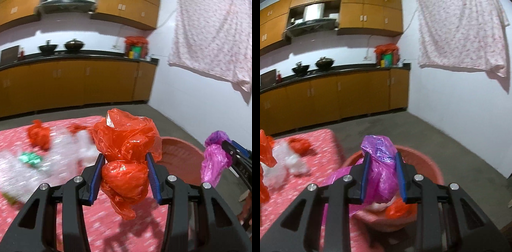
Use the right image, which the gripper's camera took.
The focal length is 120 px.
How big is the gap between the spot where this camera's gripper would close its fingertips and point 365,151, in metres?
0.031

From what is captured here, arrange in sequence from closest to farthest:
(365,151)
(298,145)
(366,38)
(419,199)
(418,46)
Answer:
1. (419,199)
2. (365,151)
3. (298,145)
4. (418,46)
5. (366,38)

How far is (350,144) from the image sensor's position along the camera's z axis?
125.0 centimetres

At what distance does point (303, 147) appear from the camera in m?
0.326

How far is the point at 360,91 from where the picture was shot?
1.636 m

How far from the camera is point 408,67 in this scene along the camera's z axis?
1771mm

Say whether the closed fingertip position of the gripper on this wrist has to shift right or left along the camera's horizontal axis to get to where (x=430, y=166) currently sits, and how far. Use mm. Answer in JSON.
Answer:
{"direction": "right", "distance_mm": 136}

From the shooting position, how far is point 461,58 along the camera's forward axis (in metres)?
0.908

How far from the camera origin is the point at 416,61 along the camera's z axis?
1.589m

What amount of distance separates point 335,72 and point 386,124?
1.001 meters

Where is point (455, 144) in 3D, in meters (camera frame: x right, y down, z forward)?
(0.798, 0.211, 1.192)

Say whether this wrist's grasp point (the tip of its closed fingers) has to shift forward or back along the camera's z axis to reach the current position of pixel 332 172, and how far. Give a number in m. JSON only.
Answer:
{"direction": "forward", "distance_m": 0.163}

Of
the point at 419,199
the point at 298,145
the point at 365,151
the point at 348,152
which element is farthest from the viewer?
the point at 348,152

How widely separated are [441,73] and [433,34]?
559mm

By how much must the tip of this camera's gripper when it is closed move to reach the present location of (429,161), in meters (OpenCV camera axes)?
(0.136, 0.072, 0.213)

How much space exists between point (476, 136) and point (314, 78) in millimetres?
2052

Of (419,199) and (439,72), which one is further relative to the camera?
(439,72)

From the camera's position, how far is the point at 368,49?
6.157ft

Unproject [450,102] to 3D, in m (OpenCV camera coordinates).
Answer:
(0.758, -0.285, 1.246)

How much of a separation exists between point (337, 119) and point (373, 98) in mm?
621

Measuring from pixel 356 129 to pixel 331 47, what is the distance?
151.8cm

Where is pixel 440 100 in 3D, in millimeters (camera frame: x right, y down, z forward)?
(689, -321, 1384)

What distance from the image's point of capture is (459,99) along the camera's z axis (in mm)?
1112

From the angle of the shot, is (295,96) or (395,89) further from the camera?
(395,89)

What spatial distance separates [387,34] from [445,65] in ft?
4.342

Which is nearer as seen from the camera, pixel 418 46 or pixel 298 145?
pixel 298 145

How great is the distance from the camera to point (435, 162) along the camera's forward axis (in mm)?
976
